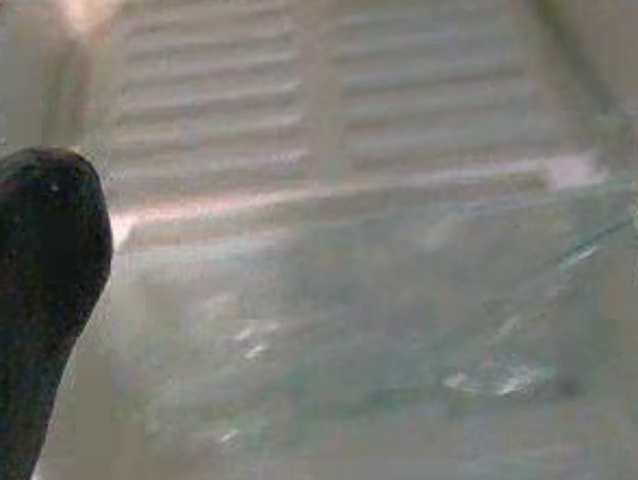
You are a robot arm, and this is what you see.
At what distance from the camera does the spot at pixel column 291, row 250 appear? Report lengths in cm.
53.2 cm.
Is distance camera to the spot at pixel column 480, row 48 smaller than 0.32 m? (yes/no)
No.
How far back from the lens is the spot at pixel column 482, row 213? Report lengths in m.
0.515 m.
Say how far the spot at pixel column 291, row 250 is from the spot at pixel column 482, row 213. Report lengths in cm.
11.4 cm.
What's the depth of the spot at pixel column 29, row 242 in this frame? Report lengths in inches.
3.3 in.
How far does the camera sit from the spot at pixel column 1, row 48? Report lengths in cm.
47.0 cm.
